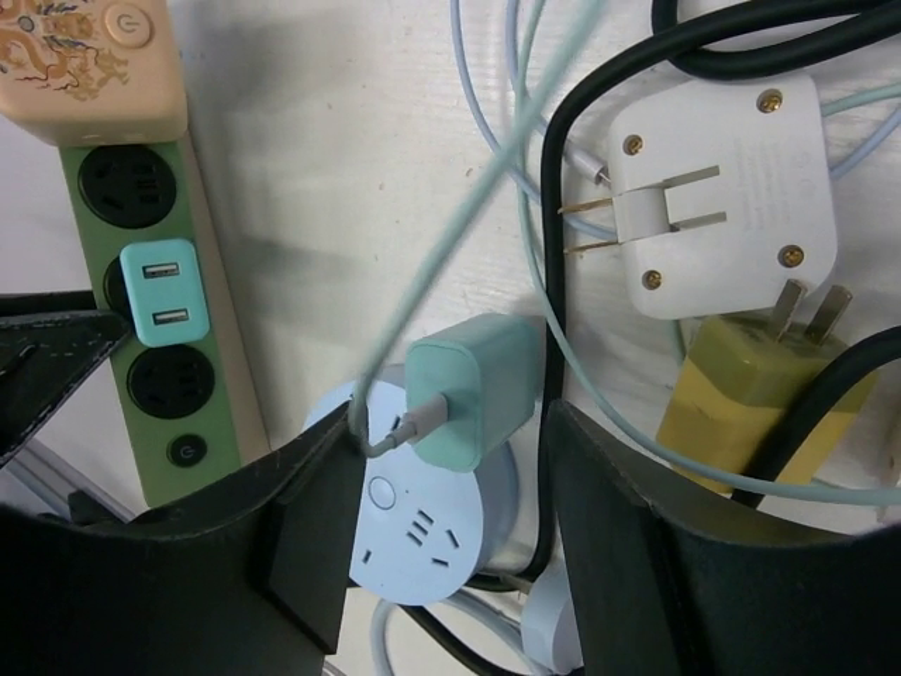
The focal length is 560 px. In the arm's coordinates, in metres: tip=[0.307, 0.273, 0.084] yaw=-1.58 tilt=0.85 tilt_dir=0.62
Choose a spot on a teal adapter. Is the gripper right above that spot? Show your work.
Teal adapter: pixel (483, 362)
Spot straight below the gripper: (500, 391)
Offset right in the picture ≈ -0.004 m
Offset up in the picture ≈ 0.009 m
Picture right, in the arm's axes = (cos(yaw), sin(yaw)) = (cos(-1.58), sin(-1.58)) = (-0.009, -1.000)
Picture up, in the arm's axes = (-sin(yaw), cos(yaw)) = (1.000, -0.009)
Move = offset right × picture right + offset up × picture up = -0.004 × (-0.009, -1.000) + 0.009 × (1.000, -0.009) = (0.009, 0.004) m
Goal = tip + move = (0.307, 0.273) + (0.009, 0.004) = (0.316, 0.277) m
Length of the move = √(0.009² + 0.004²) = 0.010 m
Lined up (within 0.02 m)? 0.010 < 0.02, so yes
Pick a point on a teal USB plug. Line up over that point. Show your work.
Teal USB plug: pixel (161, 271)
Spot straight below the gripper: (500, 391)
Offset right in the picture ≈ -0.147 m
Offset up in the picture ≈ 0.031 m
Picture right, in the arm's axes = (cos(yaw), sin(yaw)) = (cos(-1.58), sin(-1.58)) = (-0.009, -1.000)
Picture up, in the arm's axes = (-sin(yaw), cos(yaw)) = (1.000, -0.009)
Move = offset right × picture right + offset up × picture up = -0.147 × (-0.009, -1.000) + 0.031 × (1.000, -0.009) = (0.032, 0.147) m
Goal = tip + move = (0.307, 0.273) + (0.032, 0.147) = (0.339, 0.420) m
Length of the move = √(0.032² + 0.147²) = 0.150 m
Lined up to begin with (within 0.02 m)? 0.150 ≥ 0.02, so no
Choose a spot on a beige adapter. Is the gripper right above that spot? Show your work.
Beige adapter: pixel (89, 66)
Spot straight below the gripper: (500, 391)
Offset right in the picture ≈ -0.142 m
Offset up in the picture ≈ 0.104 m
Picture right, in the arm's axes = (cos(yaw), sin(yaw)) = (cos(-1.58), sin(-1.58)) = (-0.009, -1.000)
Picture up, in the arm's axes = (-sin(yaw), cos(yaw)) = (1.000, -0.009)
Move = offset right × picture right + offset up × picture up = -0.142 × (-0.009, -1.000) + 0.104 × (1.000, -0.009) = (0.105, 0.141) m
Goal = tip + move = (0.307, 0.273) + (0.105, 0.141) = (0.412, 0.414) m
Length of the move = √(0.105² + 0.141²) = 0.176 m
Lined up (within 0.02 m)? 0.176 ≥ 0.02, so no
